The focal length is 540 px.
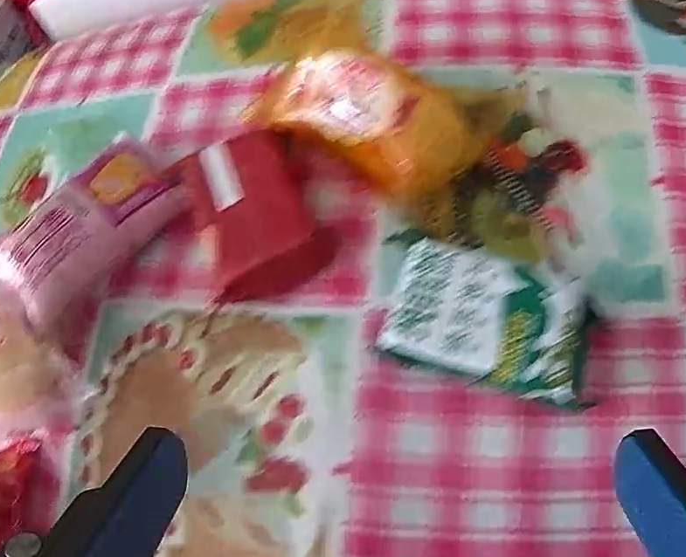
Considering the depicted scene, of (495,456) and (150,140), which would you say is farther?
(150,140)

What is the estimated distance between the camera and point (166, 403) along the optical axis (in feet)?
0.67

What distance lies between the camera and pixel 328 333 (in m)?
0.20

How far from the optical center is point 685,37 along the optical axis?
218mm

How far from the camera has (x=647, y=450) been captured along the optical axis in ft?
0.29

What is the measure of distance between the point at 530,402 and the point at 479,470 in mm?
30

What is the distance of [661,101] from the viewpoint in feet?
0.69

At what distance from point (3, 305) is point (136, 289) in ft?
0.20

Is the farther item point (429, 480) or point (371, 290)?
point (371, 290)

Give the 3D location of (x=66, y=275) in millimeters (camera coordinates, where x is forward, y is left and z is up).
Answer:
(195, 111, 1)

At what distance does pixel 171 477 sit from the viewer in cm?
10.2

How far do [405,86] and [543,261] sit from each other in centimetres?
8.5

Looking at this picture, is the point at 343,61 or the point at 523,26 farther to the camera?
the point at 523,26

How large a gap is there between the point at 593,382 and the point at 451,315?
0.06m

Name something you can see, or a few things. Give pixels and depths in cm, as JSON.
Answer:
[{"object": "orange bag", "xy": [374, 125], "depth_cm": 18.5}, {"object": "green biscuit pack", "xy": [483, 326], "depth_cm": 16.5}, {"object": "pink packet", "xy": [77, 234], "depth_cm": 19.9}, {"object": "red box", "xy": [252, 225], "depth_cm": 20.1}, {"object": "checked tablecloth", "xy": [488, 514], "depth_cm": 16.2}]

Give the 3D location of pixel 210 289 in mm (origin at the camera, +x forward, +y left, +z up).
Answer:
(222, 56, -5)

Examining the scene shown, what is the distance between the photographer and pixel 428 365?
0.558 ft

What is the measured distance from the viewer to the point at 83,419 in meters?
0.21
